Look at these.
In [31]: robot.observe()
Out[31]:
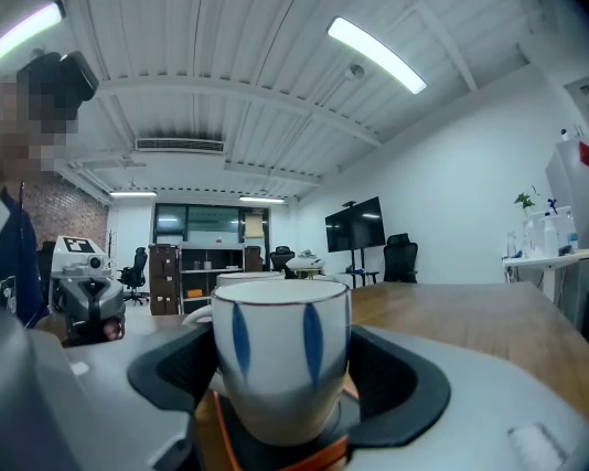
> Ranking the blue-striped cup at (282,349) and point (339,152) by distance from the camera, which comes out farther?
point (339,152)
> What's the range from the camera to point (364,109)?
212 cm
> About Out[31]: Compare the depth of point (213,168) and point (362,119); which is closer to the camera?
point (362,119)
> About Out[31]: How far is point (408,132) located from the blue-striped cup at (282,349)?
332 cm
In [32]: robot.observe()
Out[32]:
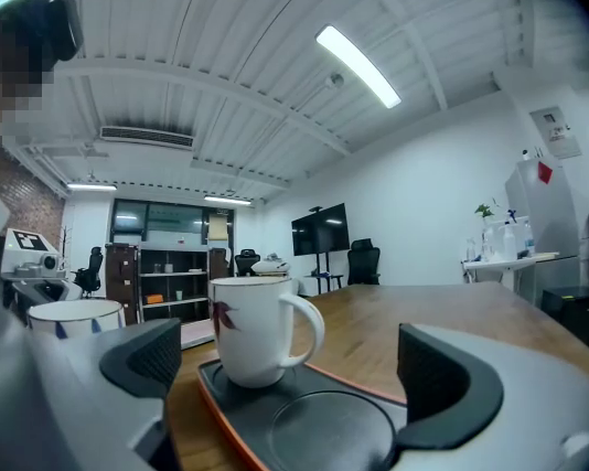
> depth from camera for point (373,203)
258 cm
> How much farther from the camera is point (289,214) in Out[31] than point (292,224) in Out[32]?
168 cm
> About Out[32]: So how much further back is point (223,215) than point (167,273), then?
338 cm
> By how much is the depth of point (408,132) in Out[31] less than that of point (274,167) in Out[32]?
145 cm
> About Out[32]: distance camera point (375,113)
214 cm
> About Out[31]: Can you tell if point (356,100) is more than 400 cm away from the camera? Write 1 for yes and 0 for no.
0
